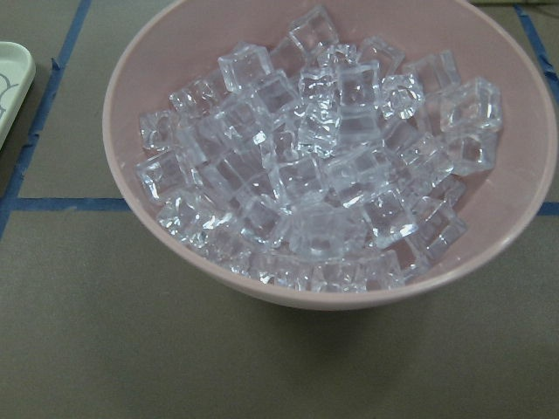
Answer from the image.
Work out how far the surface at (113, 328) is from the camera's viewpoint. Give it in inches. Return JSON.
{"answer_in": 9.1}
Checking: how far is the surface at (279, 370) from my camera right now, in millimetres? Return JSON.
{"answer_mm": 221}
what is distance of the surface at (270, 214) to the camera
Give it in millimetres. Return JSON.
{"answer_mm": 196}
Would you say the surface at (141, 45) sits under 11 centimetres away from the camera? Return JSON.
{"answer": false}
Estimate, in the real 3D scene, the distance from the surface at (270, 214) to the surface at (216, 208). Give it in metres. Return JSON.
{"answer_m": 0.026}
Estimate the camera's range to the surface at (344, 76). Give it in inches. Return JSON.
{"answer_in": 9.3}
